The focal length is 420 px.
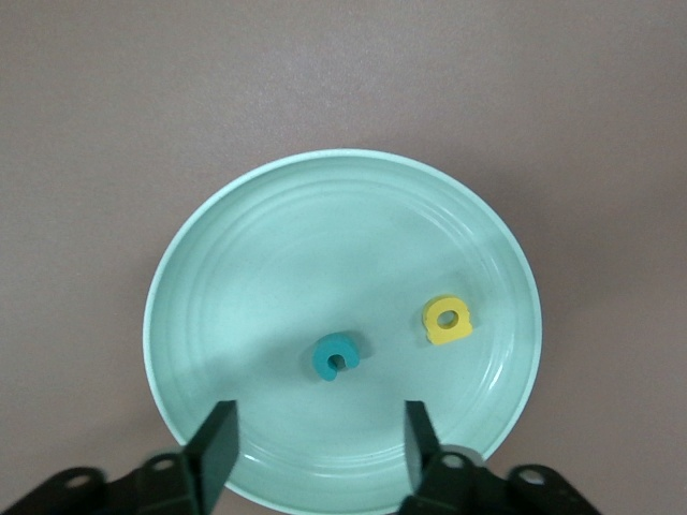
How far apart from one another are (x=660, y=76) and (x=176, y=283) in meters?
0.265

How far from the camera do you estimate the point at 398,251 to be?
21.7 cm

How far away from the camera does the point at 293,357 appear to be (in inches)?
8.90

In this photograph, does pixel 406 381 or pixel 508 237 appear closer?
pixel 508 237

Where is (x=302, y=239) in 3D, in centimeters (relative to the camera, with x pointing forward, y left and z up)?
(21.3, 2.3, 1.1)

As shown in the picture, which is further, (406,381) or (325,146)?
(406,381)

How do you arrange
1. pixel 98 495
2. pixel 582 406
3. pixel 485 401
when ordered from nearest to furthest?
pixel 98 495
pixel 485 401
pixel 582 406

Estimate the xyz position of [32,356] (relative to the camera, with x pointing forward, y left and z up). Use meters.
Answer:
(0.225, 0.172, -0.052)

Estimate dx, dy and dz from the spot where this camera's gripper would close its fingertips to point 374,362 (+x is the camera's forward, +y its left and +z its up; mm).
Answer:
(64, -25, 7)

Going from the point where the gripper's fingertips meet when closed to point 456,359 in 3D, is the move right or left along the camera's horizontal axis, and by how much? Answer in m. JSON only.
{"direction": "right", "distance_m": 0.071}

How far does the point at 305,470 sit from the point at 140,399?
102 millimetres

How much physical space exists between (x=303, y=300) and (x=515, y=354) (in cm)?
11.5

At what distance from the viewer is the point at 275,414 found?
23.1 cm

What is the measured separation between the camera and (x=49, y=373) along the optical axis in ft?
0.748

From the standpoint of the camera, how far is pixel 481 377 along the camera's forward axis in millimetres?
226

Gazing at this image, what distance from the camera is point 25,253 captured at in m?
0.213

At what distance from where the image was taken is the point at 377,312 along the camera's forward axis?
0.224m

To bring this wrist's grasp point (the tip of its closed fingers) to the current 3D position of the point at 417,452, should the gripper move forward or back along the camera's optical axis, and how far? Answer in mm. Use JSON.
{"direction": "back", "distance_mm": 39}

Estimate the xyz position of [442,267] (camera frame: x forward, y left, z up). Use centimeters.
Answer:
(21.9, -5.0, -0.3)

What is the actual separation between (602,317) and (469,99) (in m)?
0.145

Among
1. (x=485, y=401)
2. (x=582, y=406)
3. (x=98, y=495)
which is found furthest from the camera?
(x=582, y=406)

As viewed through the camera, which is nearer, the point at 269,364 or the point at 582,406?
the point at 269,364

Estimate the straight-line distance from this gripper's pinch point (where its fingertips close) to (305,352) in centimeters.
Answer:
6.5

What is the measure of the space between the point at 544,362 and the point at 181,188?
0.224m

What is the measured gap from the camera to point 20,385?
22.8cm

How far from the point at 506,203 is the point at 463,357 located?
8.7 cm

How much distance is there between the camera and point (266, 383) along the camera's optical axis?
0.748ft
